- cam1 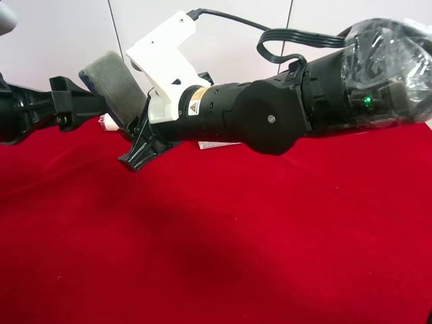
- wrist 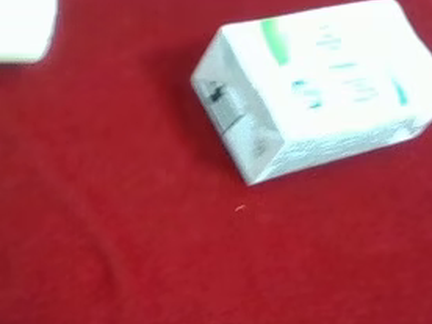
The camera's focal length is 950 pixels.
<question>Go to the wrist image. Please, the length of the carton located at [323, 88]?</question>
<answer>~4.5 inches</answer>
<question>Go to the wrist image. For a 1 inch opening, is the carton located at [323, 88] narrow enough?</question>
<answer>no</answer>
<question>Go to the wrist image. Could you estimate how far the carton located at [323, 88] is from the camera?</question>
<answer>~17.2 inches</answer>
